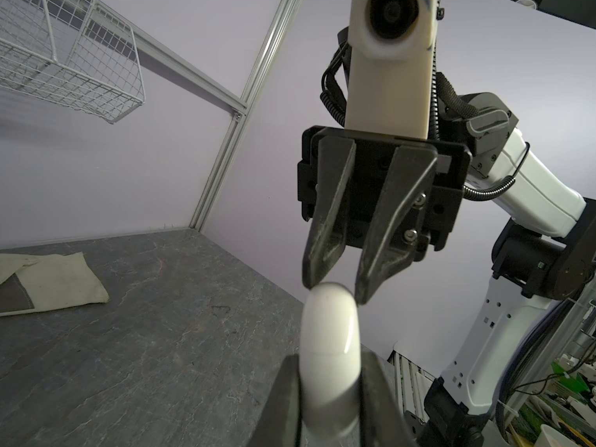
the spot at (442,376) camera depth (cm)	42.1
the spot at (282,438) camera depth (cm)	6.2
the spot at (230,169) camera depth (cm)	89.0
the spot at (511,93) camera depth (cm)	61.4
the spot at (227,262) camera depth (cm)	77.1
